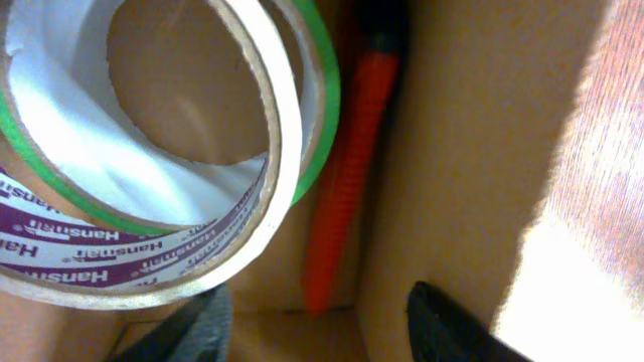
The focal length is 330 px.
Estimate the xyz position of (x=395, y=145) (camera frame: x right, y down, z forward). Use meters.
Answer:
(0.029, -0.015, 0.130)

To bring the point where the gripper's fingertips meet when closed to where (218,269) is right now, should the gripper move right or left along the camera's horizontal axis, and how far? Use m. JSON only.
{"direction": "left", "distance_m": 0.026}

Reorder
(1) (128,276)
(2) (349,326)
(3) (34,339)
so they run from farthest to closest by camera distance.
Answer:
(2) (349,326)
(3) (34,339)
(1) (128,276)

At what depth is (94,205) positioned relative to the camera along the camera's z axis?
0.319 ft

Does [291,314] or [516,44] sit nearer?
[516,44]

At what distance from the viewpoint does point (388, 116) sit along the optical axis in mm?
140

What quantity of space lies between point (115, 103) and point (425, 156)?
0.121m

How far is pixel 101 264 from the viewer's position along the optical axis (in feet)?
0.296

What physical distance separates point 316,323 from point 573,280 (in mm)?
167

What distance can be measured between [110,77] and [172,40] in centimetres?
3.0

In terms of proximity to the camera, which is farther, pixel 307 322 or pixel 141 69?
pixel 307 322

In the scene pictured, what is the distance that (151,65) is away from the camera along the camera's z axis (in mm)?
129

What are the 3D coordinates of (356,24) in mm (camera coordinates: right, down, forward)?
(13, -59, 122)

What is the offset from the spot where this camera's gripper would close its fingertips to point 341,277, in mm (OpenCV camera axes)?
(12, 20, 91)

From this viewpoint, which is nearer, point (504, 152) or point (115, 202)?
point (504, 152)

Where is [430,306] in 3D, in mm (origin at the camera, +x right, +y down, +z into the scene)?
(25, 29, 77)

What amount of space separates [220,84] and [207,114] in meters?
0.014

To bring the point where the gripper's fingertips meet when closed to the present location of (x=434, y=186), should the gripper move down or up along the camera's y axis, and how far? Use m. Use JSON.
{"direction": "up", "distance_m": 0.032}

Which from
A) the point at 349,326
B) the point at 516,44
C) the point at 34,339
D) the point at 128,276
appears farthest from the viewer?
the point at 349,326

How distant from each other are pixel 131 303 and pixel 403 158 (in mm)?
98

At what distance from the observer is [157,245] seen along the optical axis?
0.327 ft

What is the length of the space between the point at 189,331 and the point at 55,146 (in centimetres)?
6.9

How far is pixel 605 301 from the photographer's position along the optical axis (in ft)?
0.724

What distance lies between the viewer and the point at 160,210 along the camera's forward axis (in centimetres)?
11.0

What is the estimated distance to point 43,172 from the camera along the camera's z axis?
0.090m

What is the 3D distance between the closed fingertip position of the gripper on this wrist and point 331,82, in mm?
63

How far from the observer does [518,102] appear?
0.202 ft
